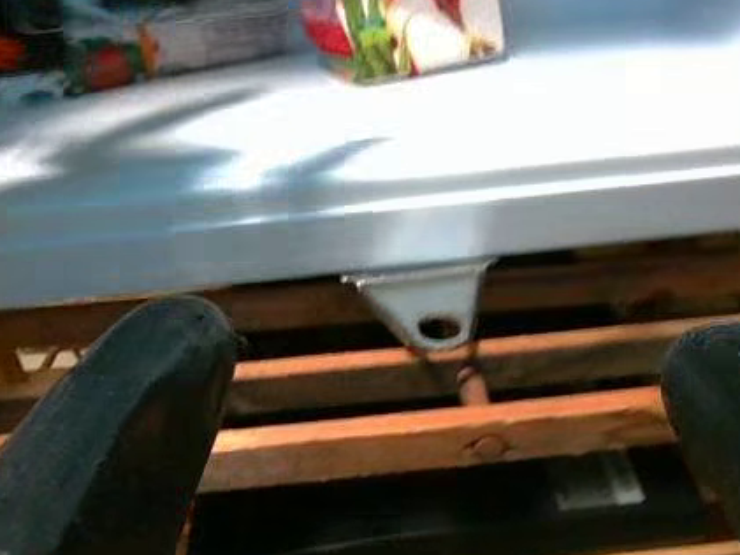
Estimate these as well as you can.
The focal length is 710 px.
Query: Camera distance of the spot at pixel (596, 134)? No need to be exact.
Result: Around 0.23 meters.
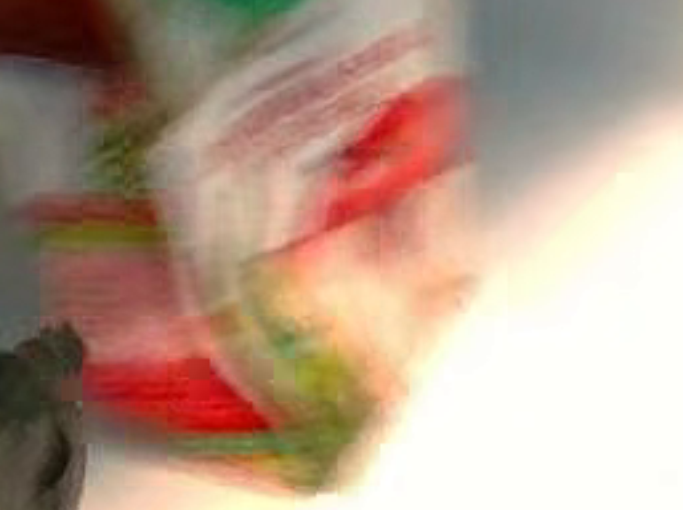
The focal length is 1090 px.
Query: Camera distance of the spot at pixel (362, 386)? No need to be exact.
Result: Around 0.20 meters.
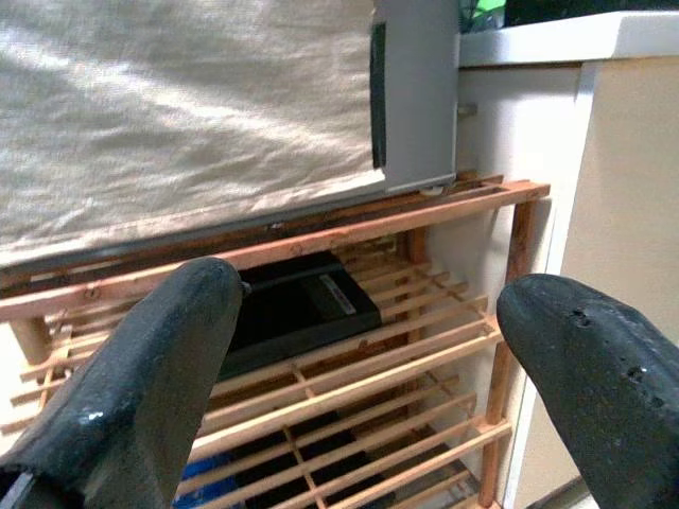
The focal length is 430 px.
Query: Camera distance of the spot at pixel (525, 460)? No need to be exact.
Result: Around 0.70 meters.
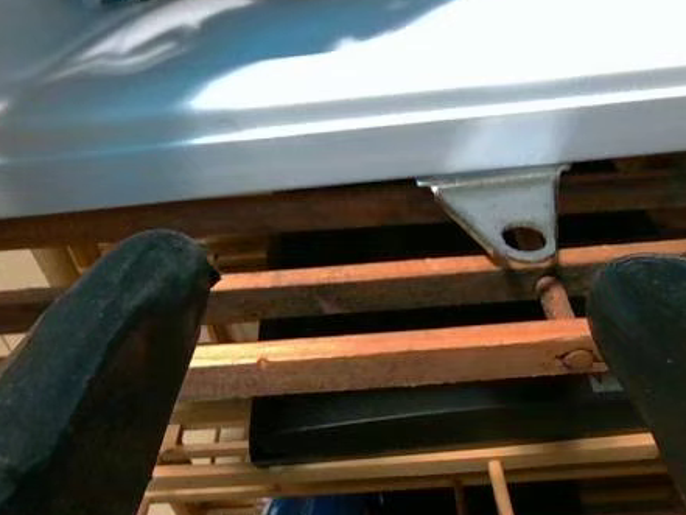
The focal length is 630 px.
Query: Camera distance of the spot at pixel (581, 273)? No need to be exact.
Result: Around 0.19 meters.
